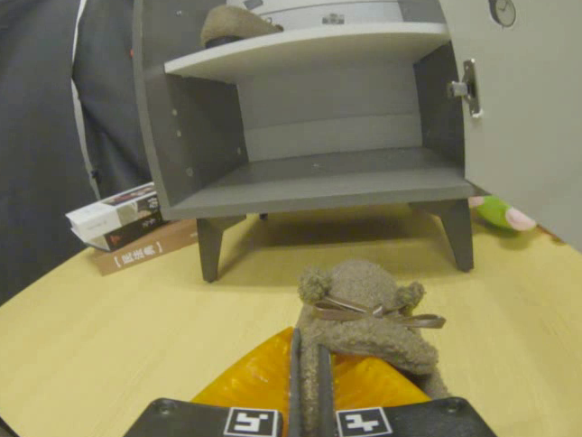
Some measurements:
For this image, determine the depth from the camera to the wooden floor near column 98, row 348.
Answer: ~0.249 m.
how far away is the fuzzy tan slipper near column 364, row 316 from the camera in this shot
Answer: ~0.126 m.
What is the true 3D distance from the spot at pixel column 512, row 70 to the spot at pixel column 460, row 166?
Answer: ~0.201 m.
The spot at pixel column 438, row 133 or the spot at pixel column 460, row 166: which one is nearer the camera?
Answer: The spot at pixel column 460, row 166.
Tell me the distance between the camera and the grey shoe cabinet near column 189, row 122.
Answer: ~0.357 m.
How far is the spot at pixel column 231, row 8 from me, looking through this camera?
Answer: ~0.273 m.
